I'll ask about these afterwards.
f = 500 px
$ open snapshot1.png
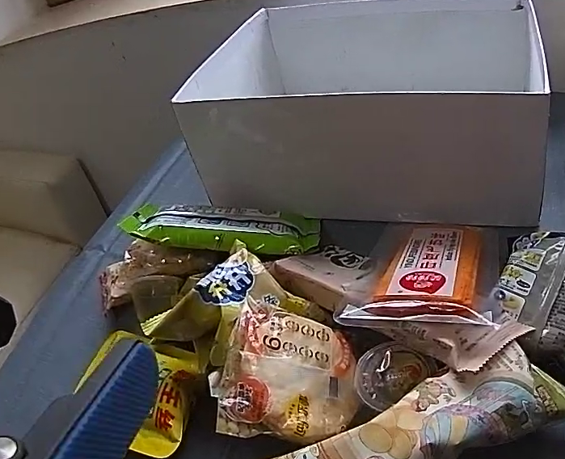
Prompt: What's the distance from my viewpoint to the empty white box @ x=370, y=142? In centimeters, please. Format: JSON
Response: {"value_cm": 34.6}

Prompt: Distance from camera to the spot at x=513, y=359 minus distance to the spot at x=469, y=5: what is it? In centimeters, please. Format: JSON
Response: {"value_cm": -19.6}

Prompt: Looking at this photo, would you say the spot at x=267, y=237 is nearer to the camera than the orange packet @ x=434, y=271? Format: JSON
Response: {"value": false}

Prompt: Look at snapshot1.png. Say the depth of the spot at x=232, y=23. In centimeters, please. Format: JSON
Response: {"value_cm": 58.2}

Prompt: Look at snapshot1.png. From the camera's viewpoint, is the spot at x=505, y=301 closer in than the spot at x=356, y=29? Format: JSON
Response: {"value": true}

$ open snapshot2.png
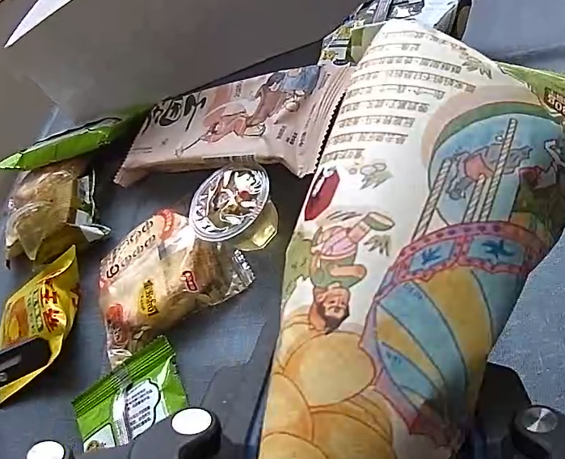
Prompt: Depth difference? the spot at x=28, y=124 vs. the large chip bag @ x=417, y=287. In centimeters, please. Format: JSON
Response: {"value_cm": 71.2}

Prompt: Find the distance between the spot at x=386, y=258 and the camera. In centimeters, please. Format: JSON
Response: {"value_cm": 7.9}

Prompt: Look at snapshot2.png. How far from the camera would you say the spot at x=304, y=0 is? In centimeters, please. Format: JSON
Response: {"value_cm": 31.1}

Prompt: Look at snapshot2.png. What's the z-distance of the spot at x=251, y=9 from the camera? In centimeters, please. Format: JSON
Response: {"value_cm": 31.9}

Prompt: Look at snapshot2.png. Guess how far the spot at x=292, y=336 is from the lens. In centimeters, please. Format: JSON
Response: {"value_cm": 8.1}

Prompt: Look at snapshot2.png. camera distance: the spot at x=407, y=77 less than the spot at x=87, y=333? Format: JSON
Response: {"value": true}

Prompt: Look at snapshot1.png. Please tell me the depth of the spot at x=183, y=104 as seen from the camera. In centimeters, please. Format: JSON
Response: {"value_cm": 38.0}

